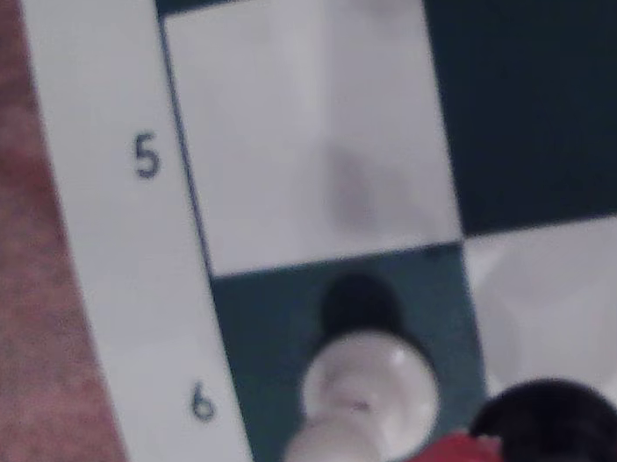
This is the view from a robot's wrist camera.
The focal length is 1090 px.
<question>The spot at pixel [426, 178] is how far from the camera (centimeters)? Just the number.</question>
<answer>14.2</answer>
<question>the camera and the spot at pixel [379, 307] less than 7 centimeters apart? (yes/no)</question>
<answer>No.</answer>
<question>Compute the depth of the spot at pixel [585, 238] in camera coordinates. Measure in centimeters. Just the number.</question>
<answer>13.8</answer>
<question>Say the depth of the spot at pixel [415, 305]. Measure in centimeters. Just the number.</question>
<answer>14.6</answer>
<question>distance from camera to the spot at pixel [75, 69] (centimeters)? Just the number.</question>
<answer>15.2</answer>
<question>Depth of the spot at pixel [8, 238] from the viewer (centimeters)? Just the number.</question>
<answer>16.1</answer>
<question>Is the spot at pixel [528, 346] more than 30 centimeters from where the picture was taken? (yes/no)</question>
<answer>No.</answer>
